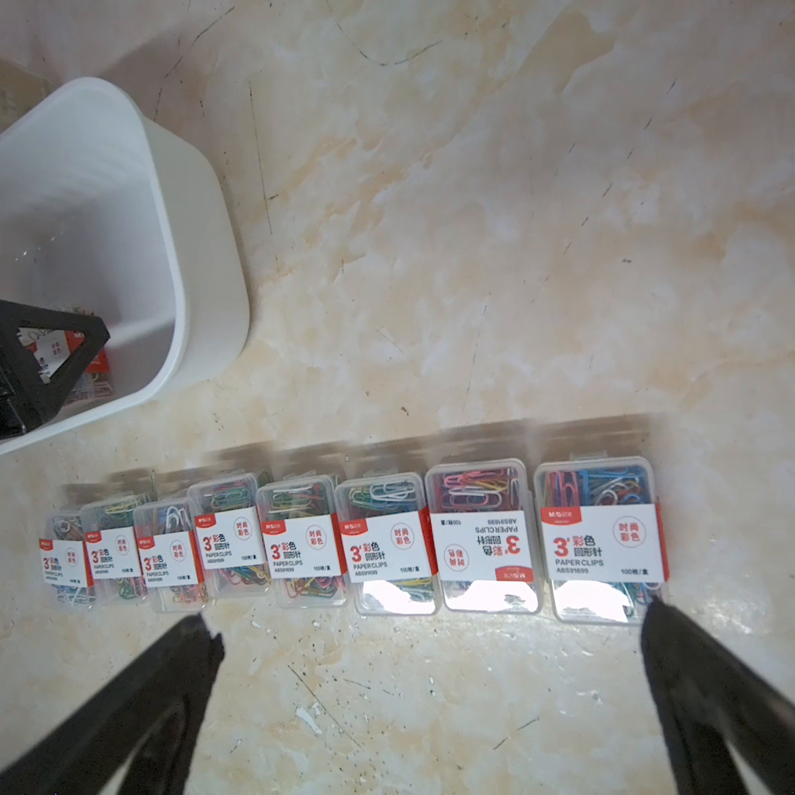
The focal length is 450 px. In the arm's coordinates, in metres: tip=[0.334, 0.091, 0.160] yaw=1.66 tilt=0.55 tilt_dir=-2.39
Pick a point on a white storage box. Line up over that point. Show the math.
White storage box: pixel (82, 216)
Going straight down, the gripper lands at: (526, 488)
Offset right in the picture ~ -0.334 m
Offset up in the picture ~ 0.159 m
Picture right, in the arm's axes = (cos(yaw), sin(yaw)) = (cos(1.66), sin(1.66)) = (-0.089, 0.996)
Picture up, in the arm's axes = (-sin(yaw), cos(yaw)) = (-0.996, -0.089)
Move = offset right * picture right + offset up * picture up = -0.334 * (-0.089, 0.996) + 0.159 * (-0.996, -0.089) = (-0.129, -0.347) m
Target = tip + move = (0.334, 0.091) + (-0.129, -0.347) = (0.205, -0.256) m
Distance to move = sqrt((-0.129)**2 + (-0.347)**2) = 0.370 m
Lined up already (within 0.02 m)? 0.370 >= 0.02, so no
